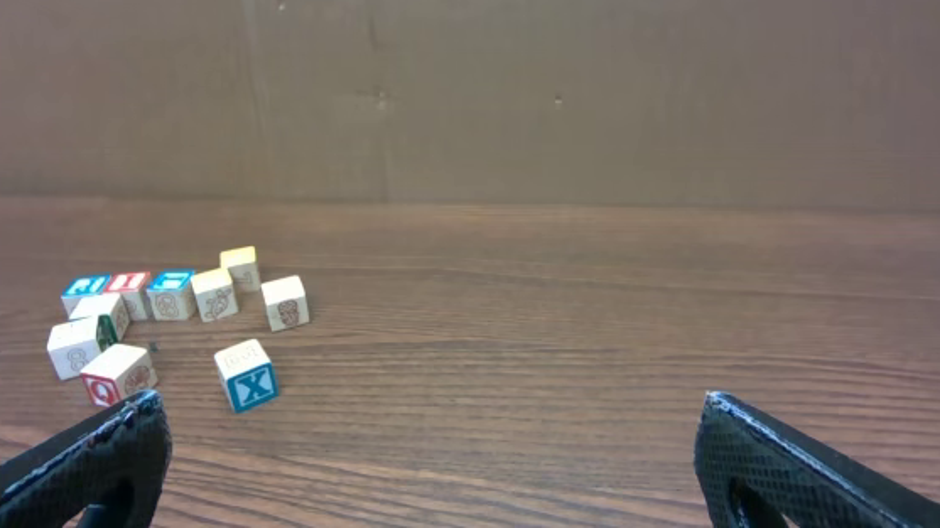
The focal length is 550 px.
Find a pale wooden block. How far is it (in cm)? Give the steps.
Location: (286, 294)
Opposite edges: (280, 280), (291, 326)
Apparent size = sqrt((291 - 280)**2 + (326 - 280)**2) = 47 px
Actual size ~ 3.7 cm
Distance = focal length * actual size / apparent size = 550 * 3.7 / 47 = 43.3 cm
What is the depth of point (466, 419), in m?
0.341
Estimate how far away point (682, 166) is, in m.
0.581
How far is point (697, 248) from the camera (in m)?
0.517
